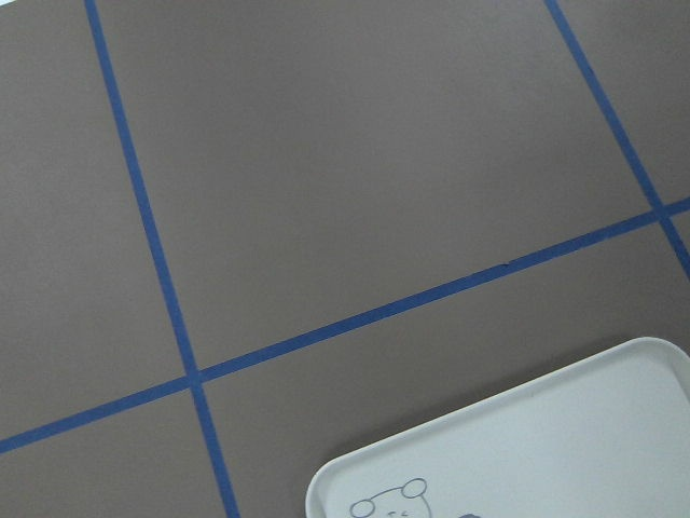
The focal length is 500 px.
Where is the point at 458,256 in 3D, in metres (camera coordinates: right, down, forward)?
(0.093, -0.005, 0.413)

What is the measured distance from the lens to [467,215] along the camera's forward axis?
0.419m

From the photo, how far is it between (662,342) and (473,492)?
0.607ft

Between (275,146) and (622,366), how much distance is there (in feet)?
1.102

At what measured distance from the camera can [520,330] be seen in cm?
39.8

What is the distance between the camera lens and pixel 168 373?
1.350 feet

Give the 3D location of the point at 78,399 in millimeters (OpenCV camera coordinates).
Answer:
(-221, 114, 413)

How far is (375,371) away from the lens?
400mm

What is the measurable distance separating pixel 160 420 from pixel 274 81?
0.308 meters

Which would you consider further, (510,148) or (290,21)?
(290,21)

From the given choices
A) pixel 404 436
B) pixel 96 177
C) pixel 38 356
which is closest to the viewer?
pixel 404 436

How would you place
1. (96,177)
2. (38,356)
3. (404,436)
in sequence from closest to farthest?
(404,436), (38,356), (96,177)

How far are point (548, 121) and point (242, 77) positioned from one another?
27.5 cm

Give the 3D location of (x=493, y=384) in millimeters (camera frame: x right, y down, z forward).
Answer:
(115, 96, 391)

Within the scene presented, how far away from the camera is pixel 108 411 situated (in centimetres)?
40.9

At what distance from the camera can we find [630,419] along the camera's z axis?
0.379 metres

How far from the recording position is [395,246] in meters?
0.419

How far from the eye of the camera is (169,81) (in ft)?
1.522

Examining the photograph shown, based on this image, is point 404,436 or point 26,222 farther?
point 26,222

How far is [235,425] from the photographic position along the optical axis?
399 millimetres

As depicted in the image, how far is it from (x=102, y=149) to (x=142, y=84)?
71 mm

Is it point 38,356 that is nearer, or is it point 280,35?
point 38,356

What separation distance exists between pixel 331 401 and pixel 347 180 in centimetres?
18.5
